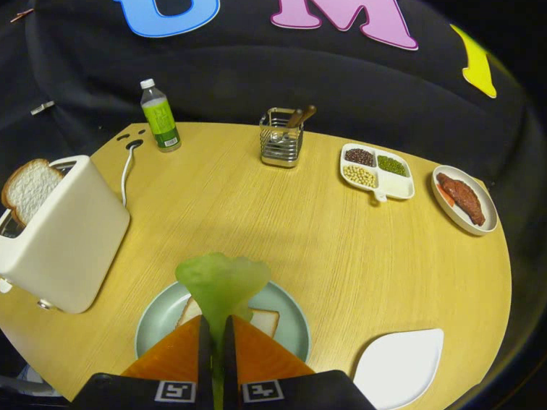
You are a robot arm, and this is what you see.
The round wooden table at (x=257, y=209) closer than the surface at (x=336, y=318)? Answer yes or no.
No
The grey-green round plate at (x=291, y=310) is how far from the camera? Reply in plain English.
Roughly 25.6 cm.
Compute the depth of the green-labelled bottle at (x=160, y=117) in camera coordinates. Reply in plain English.
It's roughly 47.3 cm from the lens.
